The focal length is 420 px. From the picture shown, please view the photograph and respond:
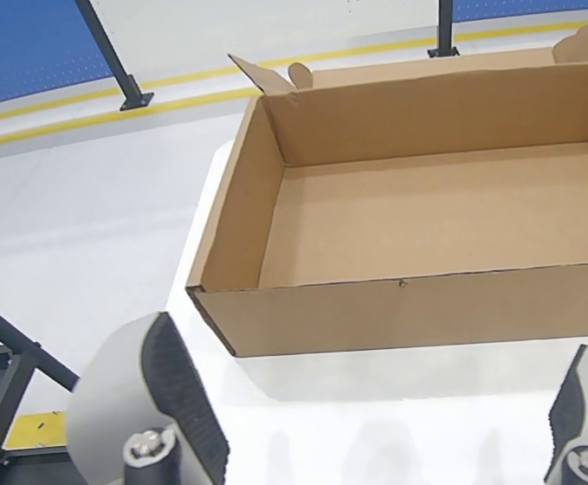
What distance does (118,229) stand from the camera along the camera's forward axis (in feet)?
4.672

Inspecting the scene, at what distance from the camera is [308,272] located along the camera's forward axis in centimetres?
30.1

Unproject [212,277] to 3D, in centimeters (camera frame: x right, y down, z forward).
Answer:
(-4.4, 1.9, 23.4)

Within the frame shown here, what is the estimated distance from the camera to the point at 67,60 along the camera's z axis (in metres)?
1.946

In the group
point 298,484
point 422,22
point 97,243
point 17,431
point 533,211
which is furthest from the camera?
point 422,22

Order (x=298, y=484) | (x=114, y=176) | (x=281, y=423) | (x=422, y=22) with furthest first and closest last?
(x=422, y=22), (x=114, y=176), (x=281, y=423), (x=298, y=484)

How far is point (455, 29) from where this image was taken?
2.057 meters

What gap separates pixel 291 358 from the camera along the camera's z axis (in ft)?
0.832

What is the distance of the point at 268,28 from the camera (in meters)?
2.034

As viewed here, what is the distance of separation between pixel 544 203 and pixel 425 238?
0.326ft

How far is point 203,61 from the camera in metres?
2.120

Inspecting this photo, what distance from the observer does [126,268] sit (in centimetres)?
127.8

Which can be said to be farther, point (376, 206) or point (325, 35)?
point (325, 35)

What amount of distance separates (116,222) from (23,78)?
1.004 m

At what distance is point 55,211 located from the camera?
1.566 meters

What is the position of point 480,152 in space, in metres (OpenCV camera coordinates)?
(0.164, -0.080, 0.369)

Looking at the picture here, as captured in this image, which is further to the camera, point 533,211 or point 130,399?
point 533,211

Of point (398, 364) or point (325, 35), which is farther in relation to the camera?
point (325, 35)

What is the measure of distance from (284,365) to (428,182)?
0.200m

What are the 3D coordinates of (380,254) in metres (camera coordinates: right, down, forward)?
(0.062, 0.008, 0.300)

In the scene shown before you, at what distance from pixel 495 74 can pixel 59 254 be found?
138.2cm

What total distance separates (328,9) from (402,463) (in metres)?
2.132

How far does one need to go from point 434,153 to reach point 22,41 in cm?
206.2
